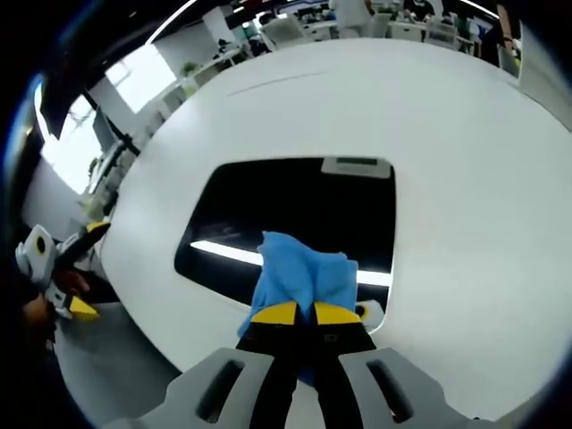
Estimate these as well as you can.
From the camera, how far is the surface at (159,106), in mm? 3095 mm.
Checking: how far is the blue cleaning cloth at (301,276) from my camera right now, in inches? 4.5 in.
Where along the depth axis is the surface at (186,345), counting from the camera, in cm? 14.2 cm.
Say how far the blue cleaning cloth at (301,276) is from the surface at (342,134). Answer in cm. 18.2 cm.
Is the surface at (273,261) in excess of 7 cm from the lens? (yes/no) Yes.
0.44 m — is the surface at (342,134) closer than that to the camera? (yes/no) Yes.
